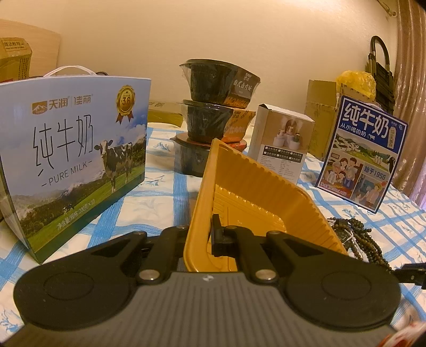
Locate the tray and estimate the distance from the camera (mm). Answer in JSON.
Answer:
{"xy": [266, 181], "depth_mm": 340}

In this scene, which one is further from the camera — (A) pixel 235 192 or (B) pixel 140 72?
(B) pixel 140 72

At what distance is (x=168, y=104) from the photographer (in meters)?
1.037

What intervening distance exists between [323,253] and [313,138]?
3.307 ft

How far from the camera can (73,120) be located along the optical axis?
183 mm

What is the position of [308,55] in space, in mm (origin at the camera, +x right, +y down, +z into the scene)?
(727, -820, 1132)

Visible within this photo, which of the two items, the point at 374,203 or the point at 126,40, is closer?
the point at 374,203

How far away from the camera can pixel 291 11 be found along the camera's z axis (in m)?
0.987

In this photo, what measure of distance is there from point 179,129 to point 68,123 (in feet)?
2.110

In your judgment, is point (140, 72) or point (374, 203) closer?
point (374, 203)

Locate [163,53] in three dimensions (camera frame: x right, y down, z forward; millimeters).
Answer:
(-270, -701, 1033)

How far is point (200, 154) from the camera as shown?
425mm

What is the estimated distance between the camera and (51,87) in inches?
5.44

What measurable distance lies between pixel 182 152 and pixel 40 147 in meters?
0.314

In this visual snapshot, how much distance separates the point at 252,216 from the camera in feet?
1.032

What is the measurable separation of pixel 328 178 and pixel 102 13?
148.1 centimetres

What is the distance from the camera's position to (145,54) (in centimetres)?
101.9

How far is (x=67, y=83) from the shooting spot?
6.19 inches
